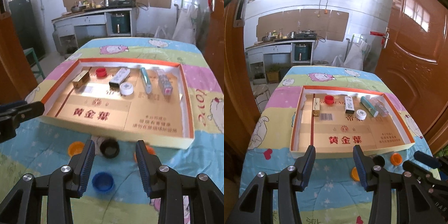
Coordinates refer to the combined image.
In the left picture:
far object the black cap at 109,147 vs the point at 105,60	point at 105,60
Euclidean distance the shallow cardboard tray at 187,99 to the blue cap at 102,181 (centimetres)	20.6
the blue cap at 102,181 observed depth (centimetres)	17.0
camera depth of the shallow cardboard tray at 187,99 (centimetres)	22.4
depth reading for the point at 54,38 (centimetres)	191.7
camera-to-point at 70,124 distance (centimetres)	22.3
